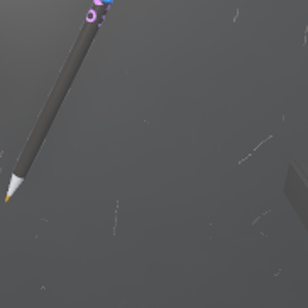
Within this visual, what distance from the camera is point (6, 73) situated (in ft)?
0.76

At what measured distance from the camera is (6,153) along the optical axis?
0.25 m

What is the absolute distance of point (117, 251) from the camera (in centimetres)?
28.1

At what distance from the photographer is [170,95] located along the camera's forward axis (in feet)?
0.81

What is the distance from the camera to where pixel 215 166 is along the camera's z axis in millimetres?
266

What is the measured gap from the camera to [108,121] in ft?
0.81
